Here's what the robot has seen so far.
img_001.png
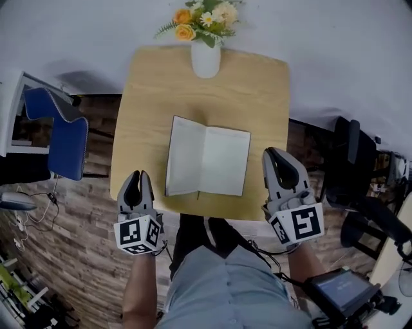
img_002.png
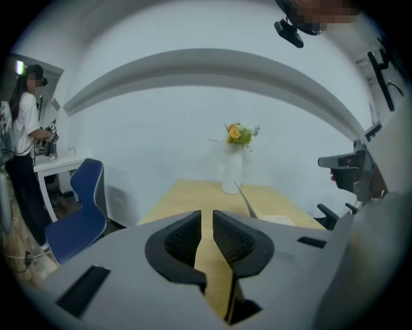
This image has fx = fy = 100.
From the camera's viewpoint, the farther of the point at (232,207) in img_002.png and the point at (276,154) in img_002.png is the point at (276,154) in img_002.png.
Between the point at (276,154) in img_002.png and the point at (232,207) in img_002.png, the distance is 18 in.
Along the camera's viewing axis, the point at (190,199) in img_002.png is 15 in out.
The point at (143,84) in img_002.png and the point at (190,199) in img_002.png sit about 33 in from each other.
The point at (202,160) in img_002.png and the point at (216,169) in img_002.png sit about 4 in from each other.
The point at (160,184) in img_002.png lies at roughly 25 in from the camera.
